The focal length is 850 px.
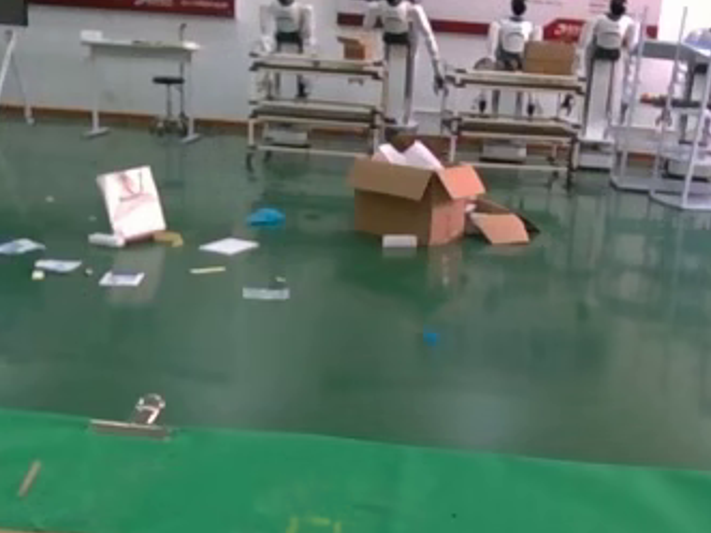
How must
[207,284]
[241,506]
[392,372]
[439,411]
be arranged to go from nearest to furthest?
[241,506], [439,411], [392,372], [207,284]

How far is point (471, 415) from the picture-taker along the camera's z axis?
2.708m

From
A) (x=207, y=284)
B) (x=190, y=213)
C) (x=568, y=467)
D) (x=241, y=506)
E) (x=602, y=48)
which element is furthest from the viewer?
(x=602, y=48)

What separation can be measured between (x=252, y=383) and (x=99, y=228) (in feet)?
6.572

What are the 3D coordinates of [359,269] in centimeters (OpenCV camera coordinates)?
(2.8, 1.9, 416.5)

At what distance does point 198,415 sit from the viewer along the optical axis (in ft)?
8.453

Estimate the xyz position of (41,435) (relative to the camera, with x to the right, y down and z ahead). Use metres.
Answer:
(-0.275, 0.150, 0.760)

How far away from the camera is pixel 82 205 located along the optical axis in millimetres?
4921

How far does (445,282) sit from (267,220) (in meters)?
1.329

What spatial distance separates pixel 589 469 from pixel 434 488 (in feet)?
0.483

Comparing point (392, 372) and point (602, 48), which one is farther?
point (602, 48)

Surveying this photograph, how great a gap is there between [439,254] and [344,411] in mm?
1990

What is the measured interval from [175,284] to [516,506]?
3196 millimetres

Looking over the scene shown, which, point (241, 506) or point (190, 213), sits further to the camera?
point (190, 213)

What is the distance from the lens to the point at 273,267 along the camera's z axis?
409.4 cm

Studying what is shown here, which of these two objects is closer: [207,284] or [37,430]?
[37,430]

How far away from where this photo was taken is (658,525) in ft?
2.124

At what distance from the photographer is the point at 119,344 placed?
3053 mm

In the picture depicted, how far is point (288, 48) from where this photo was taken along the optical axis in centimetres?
708.2

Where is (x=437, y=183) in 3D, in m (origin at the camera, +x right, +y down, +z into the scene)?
(0.422, -0.419, 4.309)

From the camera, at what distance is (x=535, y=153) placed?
712.4cm

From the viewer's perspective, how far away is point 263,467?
719 millimetres

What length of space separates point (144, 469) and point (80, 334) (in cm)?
254.1
